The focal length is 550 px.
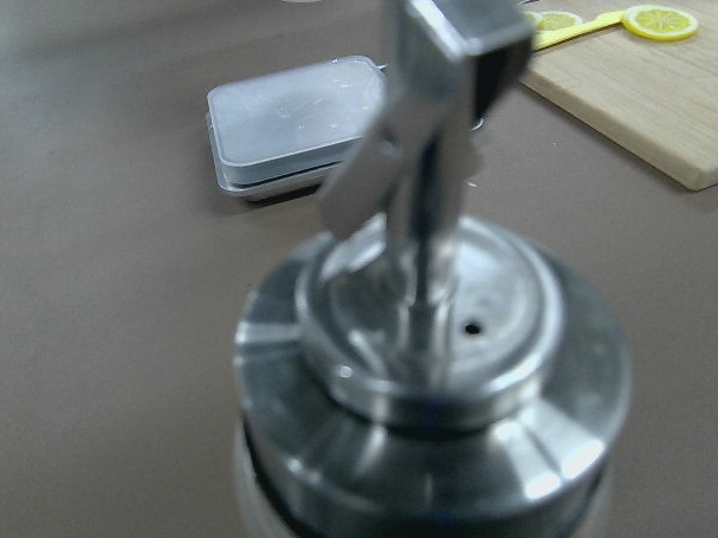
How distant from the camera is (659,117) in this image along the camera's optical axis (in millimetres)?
394

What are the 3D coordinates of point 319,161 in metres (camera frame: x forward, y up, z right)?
(0.383, 0.076, -0.027)

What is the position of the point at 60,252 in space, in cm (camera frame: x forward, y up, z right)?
(38.6, 1.2, -21.2)

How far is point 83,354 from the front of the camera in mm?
312

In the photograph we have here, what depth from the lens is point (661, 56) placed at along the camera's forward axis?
1.515 feet

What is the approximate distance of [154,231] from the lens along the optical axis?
391 millimetres

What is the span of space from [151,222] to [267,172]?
9.7 cm

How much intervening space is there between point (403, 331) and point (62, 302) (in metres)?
0.310

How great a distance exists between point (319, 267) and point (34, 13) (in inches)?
39.05

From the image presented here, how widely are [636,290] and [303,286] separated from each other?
243 mm

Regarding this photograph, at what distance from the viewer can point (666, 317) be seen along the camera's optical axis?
0.284 m

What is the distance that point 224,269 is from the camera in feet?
1.155

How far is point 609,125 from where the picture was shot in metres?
0.406

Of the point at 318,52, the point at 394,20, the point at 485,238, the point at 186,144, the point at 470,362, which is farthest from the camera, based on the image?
the point at 318,52

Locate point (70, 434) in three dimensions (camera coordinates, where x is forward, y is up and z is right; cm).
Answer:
(27.3, -8.3, -14.4)

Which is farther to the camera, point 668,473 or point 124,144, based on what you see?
point 124,144

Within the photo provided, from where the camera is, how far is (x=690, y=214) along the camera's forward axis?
1.112 ft

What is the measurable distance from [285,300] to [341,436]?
36 mm

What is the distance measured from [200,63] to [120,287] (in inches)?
14.48

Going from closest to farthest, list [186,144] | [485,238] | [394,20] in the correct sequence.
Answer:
[394,20] < [485,238] < [186,144]

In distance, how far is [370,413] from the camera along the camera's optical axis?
0.104 meters

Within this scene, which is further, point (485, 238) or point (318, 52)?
point (318, 52)

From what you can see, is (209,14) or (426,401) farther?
(209,14)
